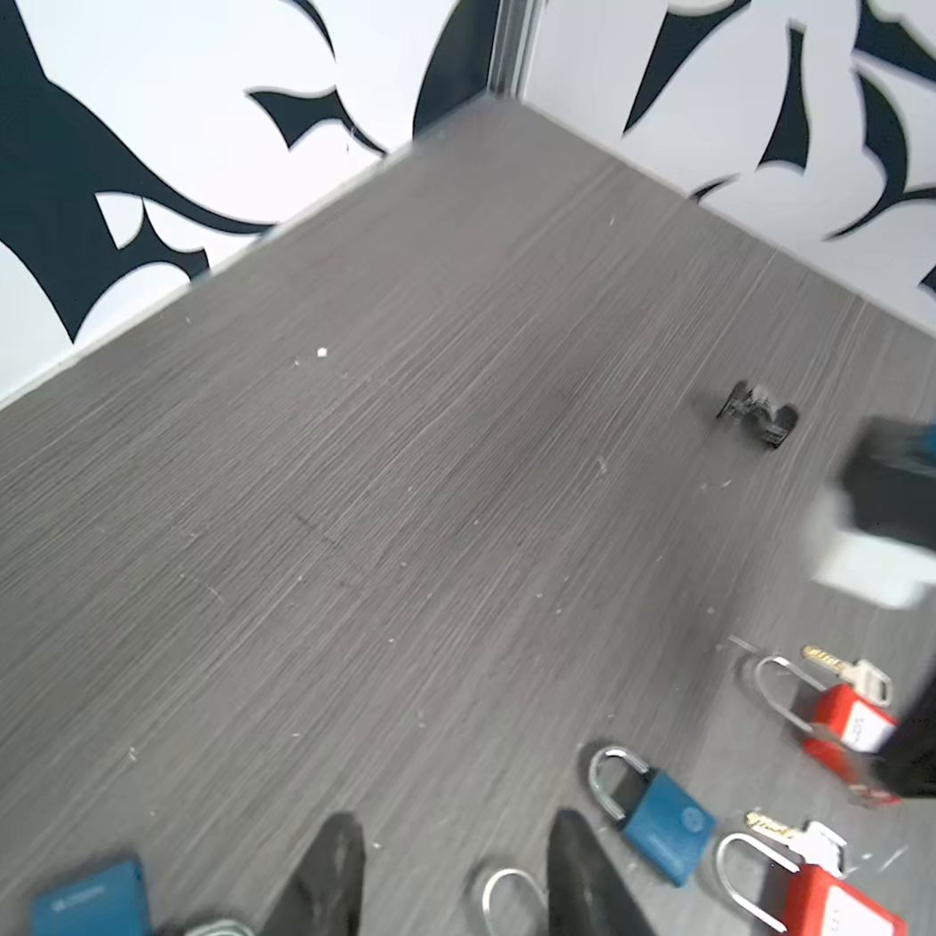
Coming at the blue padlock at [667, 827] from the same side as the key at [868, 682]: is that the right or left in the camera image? Right.
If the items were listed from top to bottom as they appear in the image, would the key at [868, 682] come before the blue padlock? Yes.
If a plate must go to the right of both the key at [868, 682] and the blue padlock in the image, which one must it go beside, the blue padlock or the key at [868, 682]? The key.
